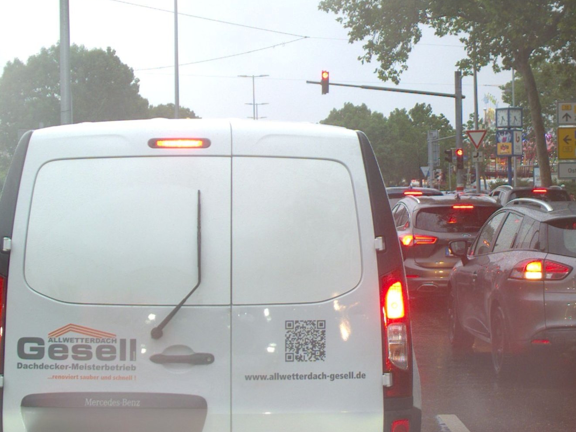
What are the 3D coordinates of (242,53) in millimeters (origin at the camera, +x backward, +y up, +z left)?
(-5453, 590, 167)

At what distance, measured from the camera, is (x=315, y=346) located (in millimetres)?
5476

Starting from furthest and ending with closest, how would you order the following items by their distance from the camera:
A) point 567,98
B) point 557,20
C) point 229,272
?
point 567,98 > point 557,20 > point 229,272

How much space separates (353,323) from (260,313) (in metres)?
0.34

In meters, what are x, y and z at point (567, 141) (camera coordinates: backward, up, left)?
(-43.45, 2.14, -8.10)

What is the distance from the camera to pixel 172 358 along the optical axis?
18.0 ft

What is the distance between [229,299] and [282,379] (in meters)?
0.36

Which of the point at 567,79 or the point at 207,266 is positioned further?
the point at 567,79

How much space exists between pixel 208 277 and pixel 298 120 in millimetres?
661

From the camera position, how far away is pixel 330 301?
18.1 ft

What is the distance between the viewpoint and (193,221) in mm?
5502

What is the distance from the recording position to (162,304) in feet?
18.0

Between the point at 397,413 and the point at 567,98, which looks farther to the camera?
the point at 567,98

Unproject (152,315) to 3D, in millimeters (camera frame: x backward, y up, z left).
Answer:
(-5481, -361, 495)

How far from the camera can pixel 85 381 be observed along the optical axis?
17.9 ft

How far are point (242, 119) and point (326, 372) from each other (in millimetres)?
971

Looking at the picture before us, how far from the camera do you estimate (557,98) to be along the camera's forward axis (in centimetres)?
4360

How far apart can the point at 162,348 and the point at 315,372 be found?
1.87ft

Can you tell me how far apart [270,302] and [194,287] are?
0.29m

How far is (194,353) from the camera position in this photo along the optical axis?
547 centimetres

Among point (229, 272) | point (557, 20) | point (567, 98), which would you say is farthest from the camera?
point (567, 98)

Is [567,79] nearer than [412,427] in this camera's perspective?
No

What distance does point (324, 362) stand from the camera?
5.49 m
